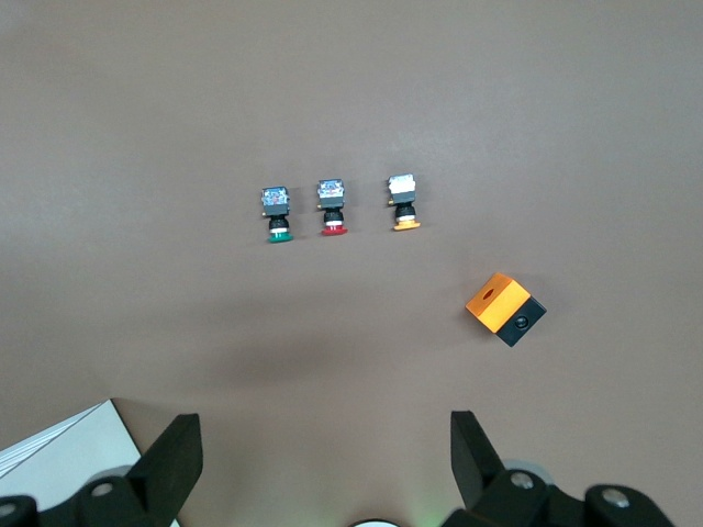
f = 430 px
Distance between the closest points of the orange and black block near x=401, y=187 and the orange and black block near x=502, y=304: 0.13m
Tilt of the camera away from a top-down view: 8°
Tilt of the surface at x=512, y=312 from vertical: 89°
